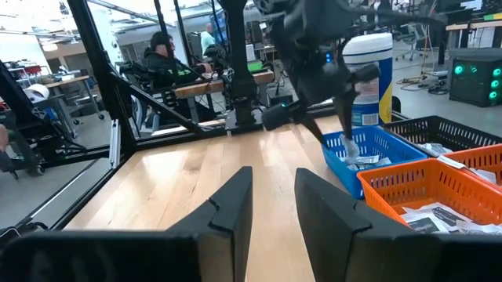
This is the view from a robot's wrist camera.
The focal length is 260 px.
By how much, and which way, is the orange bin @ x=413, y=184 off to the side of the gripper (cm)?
Right by 22 cm
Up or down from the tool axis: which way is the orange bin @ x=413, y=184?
Down
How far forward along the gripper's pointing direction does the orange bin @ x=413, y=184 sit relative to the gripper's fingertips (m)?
About 0.22 m
